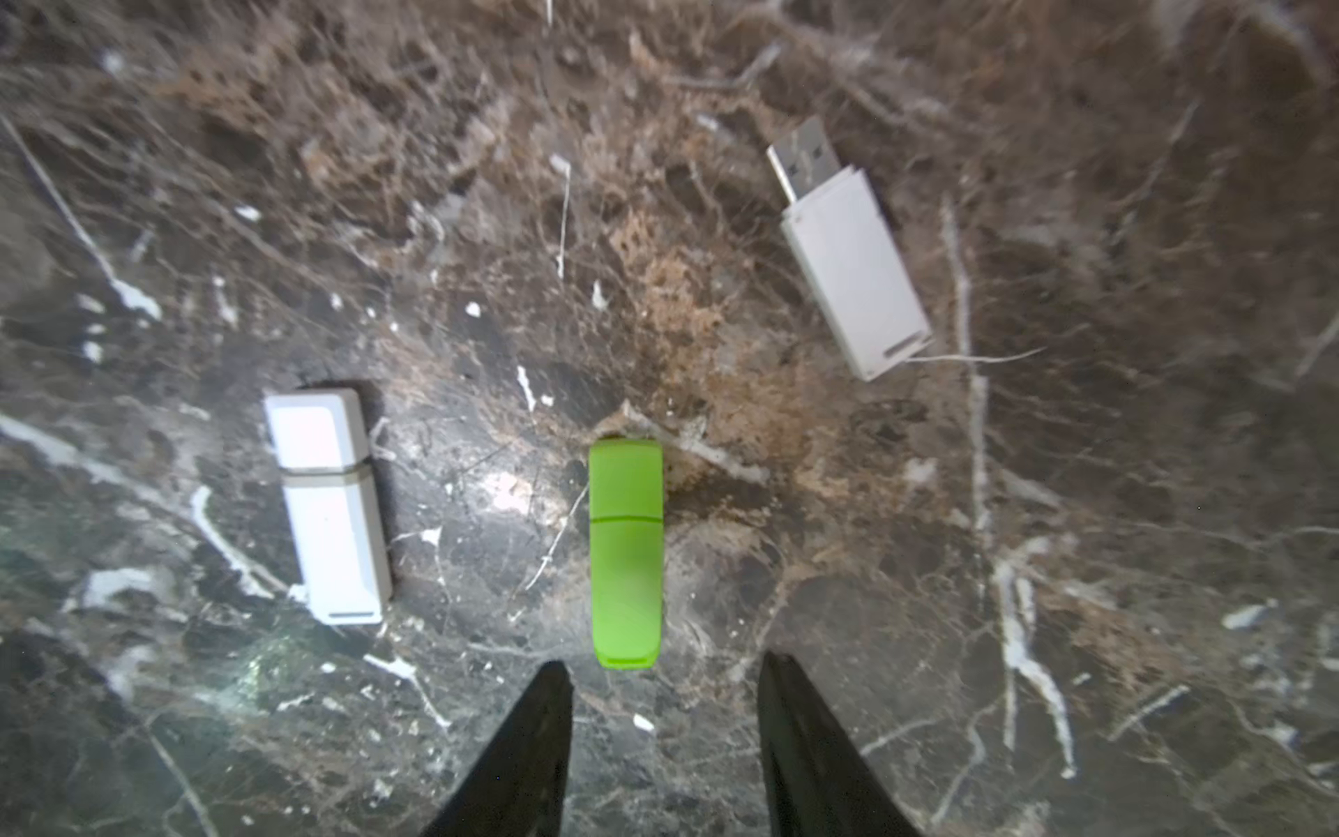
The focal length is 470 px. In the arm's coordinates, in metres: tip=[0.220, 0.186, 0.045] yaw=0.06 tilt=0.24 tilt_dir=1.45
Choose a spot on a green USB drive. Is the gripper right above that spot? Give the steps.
Green USB drive: at (626, 550)
Going straight down, the gripper lands at: (665, 600)
Offset right in the picture ≈ -0.009 m
Offset up in the picture ≈ 0.014 m
Picture right, in the arm's axes = (cos(yaw), sin(yaw)) = (cos(0.06), sin(0.06)) = (0.998, 0.060)
Picture up, in the arm's axes = (-sin(yaw), cos(yaw)) = (-0.060, 0.998)
Move = offset right * picture right + offset up * picture up = -0.009 * (0.998, 0.060) + 0.014 * (-0.060, 0.998) = (-0.010, 0.013) m
New position = tip + move = (0.220, 0.186) + (-0.010, 0.013) = (0.210, 0.199) m
Distance to move = sqrt((-0.010)^2 + 0.013^2) = 0.016 m
Lined up (within 0.02 m)? 0.016 < 0.02, so yes
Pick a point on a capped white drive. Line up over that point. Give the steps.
Capped white drive: at (330, 506)
Going straight down, the gripper lands at: (665, 600)
Offset right in the picture ≈ -0.081 m
Offset up in the picture ≈ 0.026 m
Picture right, in the arm's axes = (cos(yaw), sin(yaw)) = (cos(0.06), sin(0.06)) = (0.998, 0.060)
Picture up, in the arm's axes = (-sin(yaw), cos(yaw)) = (-0.060, 0.998)
Move = offset right * picture right + offset up * picture up = -0.081 * (0.998, 0.060) + 0.026 * (-0.060, 0.998) = (-0.082, 0.021) m
New position = tip + move = (0.220, 0.186) + (-0.082, 0.021) = (0.138, 0.207) m
Distance to move = sqrt((-0.082)^2 + 0.021^2) = 0.085 m
Lined up to begin with (within 0.02 m)? 0.085 >= 0.02, so no
